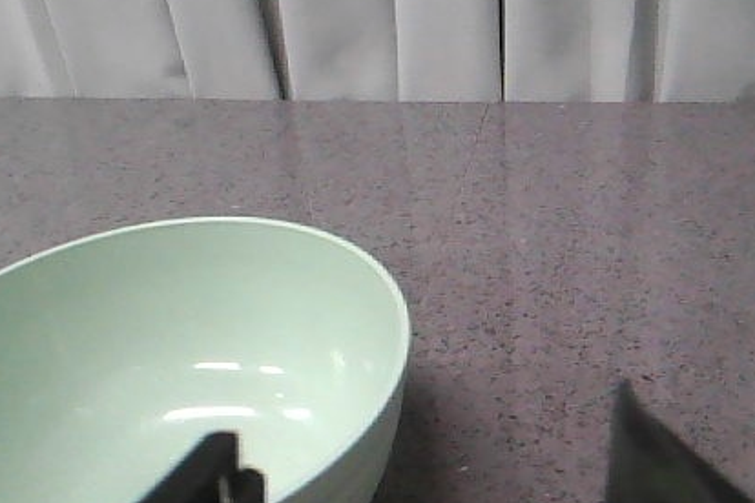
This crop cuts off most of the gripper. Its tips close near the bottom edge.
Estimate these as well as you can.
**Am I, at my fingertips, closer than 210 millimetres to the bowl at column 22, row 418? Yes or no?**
no

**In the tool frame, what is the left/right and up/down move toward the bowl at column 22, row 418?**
left 171 millimetres / down 134 millimetres

